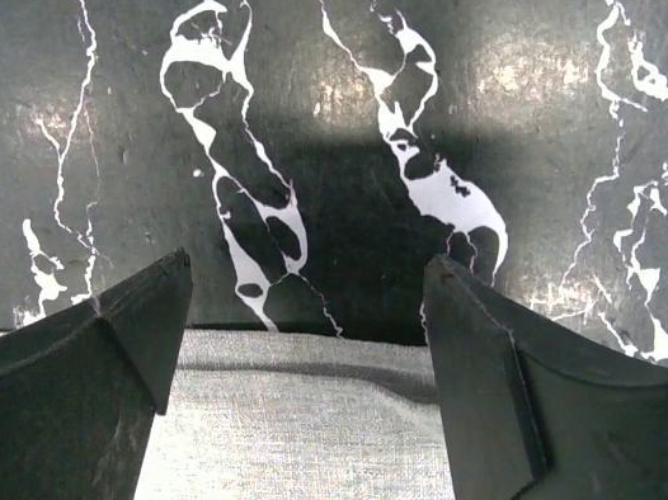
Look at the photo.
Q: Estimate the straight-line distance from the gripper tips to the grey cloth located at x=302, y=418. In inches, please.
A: approximately 2.1 inches
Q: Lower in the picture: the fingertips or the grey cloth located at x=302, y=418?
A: the grey cloth located at x=302, y=418
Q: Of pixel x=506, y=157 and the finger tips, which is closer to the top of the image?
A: pixel x=506, y=157
